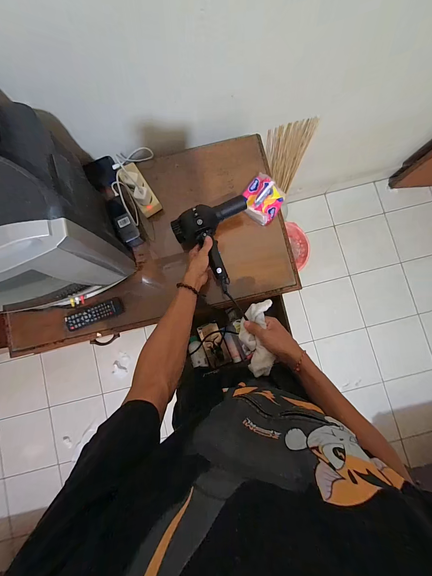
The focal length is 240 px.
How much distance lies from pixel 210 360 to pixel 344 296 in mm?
991

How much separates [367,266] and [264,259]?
1197mm

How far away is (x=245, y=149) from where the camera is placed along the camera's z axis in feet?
2.330

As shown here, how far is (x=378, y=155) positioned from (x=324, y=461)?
1539 mm

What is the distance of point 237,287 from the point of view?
68.5 cm

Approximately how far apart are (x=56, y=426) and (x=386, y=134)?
238.1 cm

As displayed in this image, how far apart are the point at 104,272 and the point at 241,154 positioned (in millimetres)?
505

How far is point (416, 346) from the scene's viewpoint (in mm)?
1430

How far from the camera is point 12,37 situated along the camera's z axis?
0.514m

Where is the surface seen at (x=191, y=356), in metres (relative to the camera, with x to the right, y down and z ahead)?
(-0.078, 0.215, 0.764)

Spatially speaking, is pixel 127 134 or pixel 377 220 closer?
pixel 127 134

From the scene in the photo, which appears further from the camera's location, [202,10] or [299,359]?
[202,10]

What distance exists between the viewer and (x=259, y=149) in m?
0.724

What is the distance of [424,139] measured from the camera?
118.4 centimetres

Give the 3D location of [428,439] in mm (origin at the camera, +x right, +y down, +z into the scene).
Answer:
(1206, 857, 1386)

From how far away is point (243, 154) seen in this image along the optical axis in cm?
70.9

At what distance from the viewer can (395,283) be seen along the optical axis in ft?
4.816

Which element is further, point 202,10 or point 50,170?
point 202,10

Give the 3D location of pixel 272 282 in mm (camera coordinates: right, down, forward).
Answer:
(157, -15, 680)

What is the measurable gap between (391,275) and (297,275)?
1.138 meters

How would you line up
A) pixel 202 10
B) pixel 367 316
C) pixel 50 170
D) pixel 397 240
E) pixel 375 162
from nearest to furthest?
pixel 50 170
pixel 202 10
pixel 375 162
pixel 397 240
pixel 367 316

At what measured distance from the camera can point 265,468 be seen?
0.833ft

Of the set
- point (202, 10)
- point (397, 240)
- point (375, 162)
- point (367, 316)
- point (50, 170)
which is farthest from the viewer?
point (367, 316)
